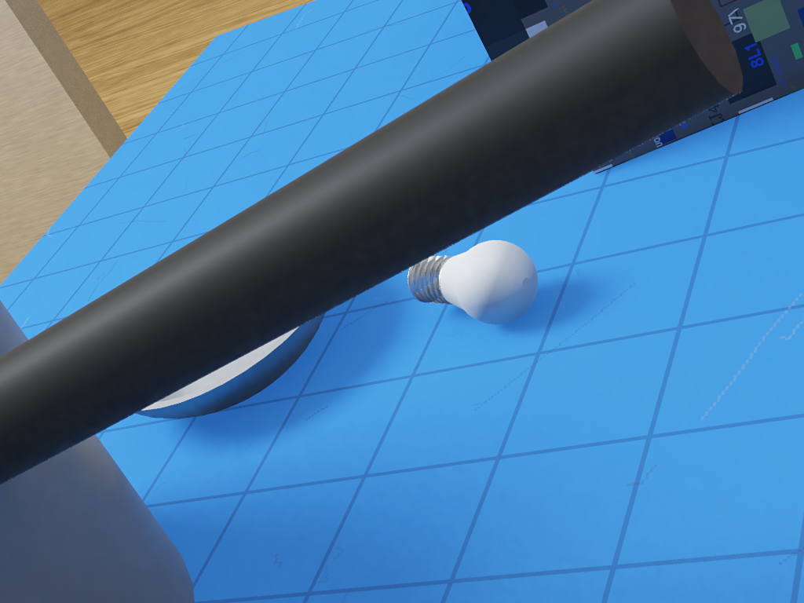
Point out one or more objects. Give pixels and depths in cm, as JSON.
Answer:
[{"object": "bulb", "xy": [479, 281], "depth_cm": 37.1}]

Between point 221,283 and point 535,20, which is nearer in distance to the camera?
point 221,283

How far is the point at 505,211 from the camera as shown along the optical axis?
0.693 ft

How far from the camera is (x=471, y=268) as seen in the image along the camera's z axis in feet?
1.225

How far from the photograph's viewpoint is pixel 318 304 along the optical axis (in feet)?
0.747

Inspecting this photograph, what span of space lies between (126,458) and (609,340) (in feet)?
0.522

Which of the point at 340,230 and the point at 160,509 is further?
the point at 160,509

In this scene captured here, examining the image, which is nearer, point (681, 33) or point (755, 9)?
point (681, 33)

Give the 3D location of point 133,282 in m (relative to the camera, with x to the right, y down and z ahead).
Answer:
(-0.047, -0.003, 0.245)

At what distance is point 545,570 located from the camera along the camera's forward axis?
0.974 ft

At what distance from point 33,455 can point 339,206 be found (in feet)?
0.289

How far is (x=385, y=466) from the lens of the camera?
14.04 inches

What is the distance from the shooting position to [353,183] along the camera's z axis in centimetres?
21.5

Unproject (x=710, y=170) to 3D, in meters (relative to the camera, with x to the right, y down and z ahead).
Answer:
(0.089, -0.038, 0.400)

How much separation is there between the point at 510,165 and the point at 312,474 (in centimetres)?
18.4

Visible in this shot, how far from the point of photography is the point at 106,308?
0.245 m

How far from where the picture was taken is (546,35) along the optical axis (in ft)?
0.658

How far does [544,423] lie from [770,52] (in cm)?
14.3
